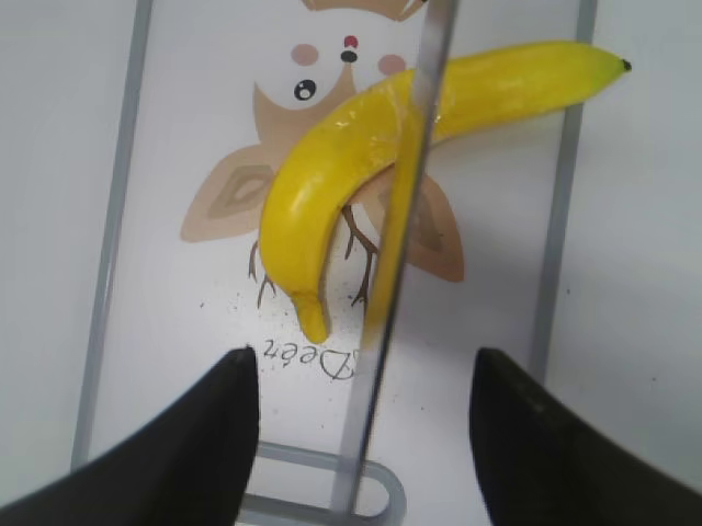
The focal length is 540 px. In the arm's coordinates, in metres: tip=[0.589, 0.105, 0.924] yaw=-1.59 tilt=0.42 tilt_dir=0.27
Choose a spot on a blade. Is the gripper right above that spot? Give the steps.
Blade: pixel (400, 252)
Going straight down, the gripper lands at: (395, 327)
Error right in the image ~ 0.002 m
Error up in the image ~ 0.037 m
Image right, in the arm's axes = (cos(yaw), sin(yaw)) = (cos(-1.59), sin(-1.59)) = (-0.019, -1.000)
Image up, in the arm's axes = (-sin(yaw), cos(yaw)) = (1.000, -0.019)
Move = error right * image right + error up * image up = 0.002 * (-0.019, -1.000) + 0.037 * (1.000, -0.019) = (0.037, -0.003) m
New position = tip + move = (0.589, 0.105) + (0.037, -0.003) = (0.626, 0.102) m
Length of the move = sqrt(0.037**2 + (-0.003)**2) = 0.037 m
Lined up (within 0.02 m)? 0.037 >= 0.02, so no
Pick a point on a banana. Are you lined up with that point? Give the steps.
Banana: pixel (329, 186)
Going straight down, the gripper lands at: (395, 327)
Error right in the image ~ -0.026 m
Error up in the image ~ 0.064 m
Image right, in the arm's axes = (cos(yaw), sin(yaw)) = (cos(-1.59), sin(-1.59)) = (-0.019, -1.000)
Image up, in the arm's axes = (-sin(yaw), cos(yaw)) = (1.000, -0.019)
Move = error right * image right + error up * image up = -0.026 * (-0.019, -1.000) + 0.064 * (1.000, -0.019) = (0.064, 0.025) m
New position = tip + move = (0.589, 0.105) + (0.064, 0.025) = (0.653, 0.130) m
Length of the move = sqrt(0.064**2 + 0.025**2) = 0.069 m
Lined up (within 0.02 m)? 0.069 >= 0.02, so no
